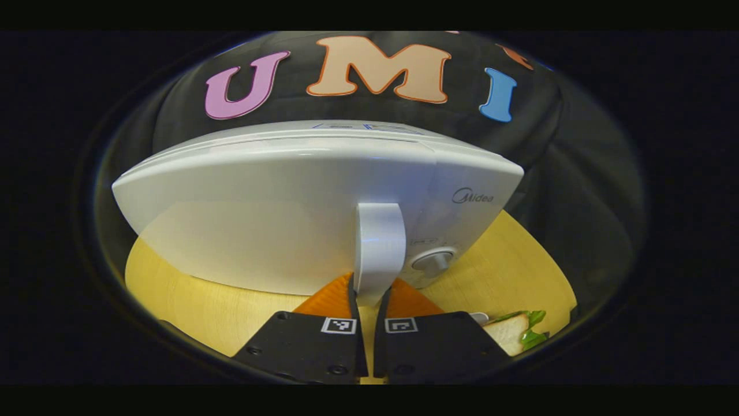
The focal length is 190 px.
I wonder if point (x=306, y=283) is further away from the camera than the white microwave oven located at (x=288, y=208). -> yes
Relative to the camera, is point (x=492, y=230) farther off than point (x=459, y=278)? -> yes
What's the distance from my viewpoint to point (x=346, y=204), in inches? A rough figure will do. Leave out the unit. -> 4
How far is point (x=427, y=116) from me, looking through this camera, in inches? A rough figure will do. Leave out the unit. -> 17
